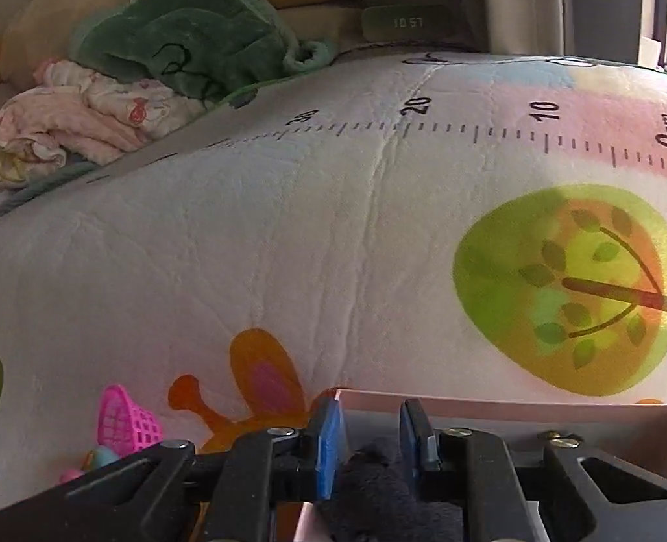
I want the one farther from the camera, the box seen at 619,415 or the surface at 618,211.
the surface at 618,211
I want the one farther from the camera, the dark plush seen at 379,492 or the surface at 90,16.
the surface at 90,16
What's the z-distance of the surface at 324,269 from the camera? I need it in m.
about 0.309 m
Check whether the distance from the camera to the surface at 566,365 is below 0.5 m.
yes
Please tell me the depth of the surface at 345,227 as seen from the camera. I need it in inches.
about 12.2 in
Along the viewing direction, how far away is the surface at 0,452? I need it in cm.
about 30.7 cm
